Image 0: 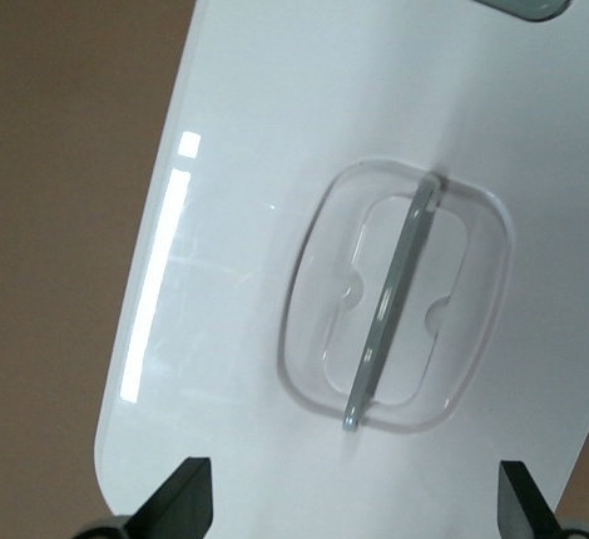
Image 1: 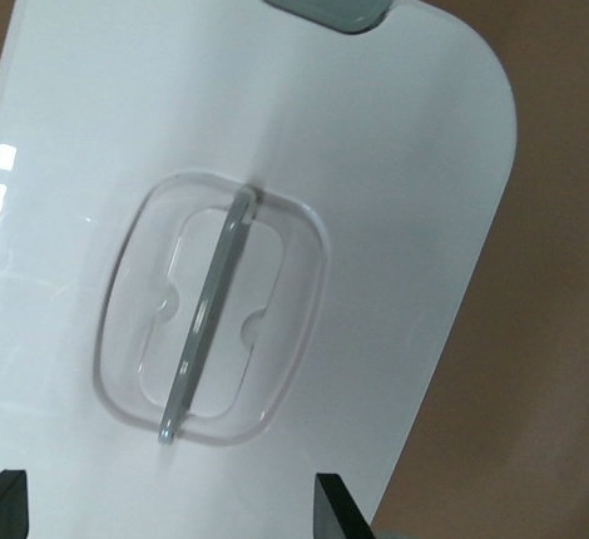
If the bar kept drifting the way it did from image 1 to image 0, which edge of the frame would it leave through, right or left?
right
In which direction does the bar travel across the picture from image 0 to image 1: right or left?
left
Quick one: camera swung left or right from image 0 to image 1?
right
